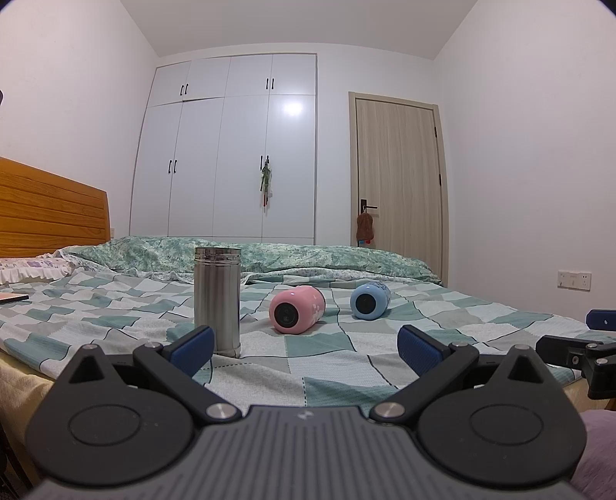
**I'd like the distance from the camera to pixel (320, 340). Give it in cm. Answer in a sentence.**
The estimated depth of pixel (320, 340) from the camera is 44 cm.

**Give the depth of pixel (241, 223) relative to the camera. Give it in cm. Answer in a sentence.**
The photo places pixel (241, 223) at a depth of 239 cm.

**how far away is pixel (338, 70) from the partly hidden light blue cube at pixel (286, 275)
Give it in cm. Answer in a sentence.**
I don't see any partly hidden light blue cube in this image.

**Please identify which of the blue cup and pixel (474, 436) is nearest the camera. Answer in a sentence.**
When the blue cup and pixel (474, 436) are compared by distance to the camera, the closer is pixel (474, 436).

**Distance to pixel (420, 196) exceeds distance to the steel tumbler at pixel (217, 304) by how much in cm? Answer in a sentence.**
The additional distance from the camera to pixel (420, 196), beyond the steel tumbler at pixel (217, 304), is 211 cm.

